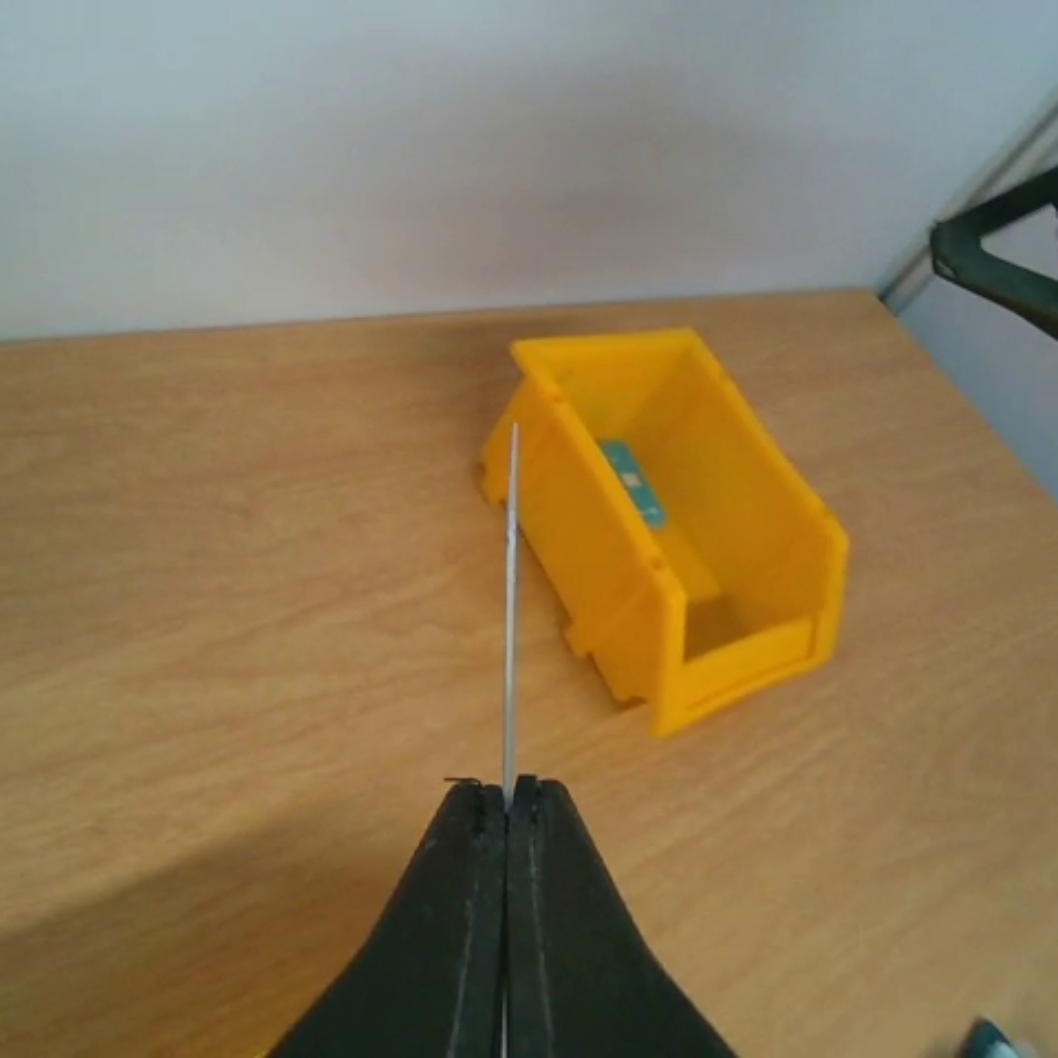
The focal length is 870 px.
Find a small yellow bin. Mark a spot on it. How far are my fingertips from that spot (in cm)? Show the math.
Where the fingertips would meet: at (505, 828), depth ≈ 9.5 cm
Small yellow bin: at (691, 556), depth ≈ 46.3 cm
Ahead = object depth - fingertip depth = 46.3 - 9.5 = 36.8 cm
Right of the fingertips ≈ 10.2 cm
Down from the fingertips ≈ -1.6 cm
Total distance = sqrt(ahead^2 + right^2 + down^2) = sqrt(36.8^2 + 10.2^2 + (-1.6)^2) = 38.2 cm
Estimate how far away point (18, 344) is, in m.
0.380
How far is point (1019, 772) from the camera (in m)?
0.473
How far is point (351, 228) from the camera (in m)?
0.424
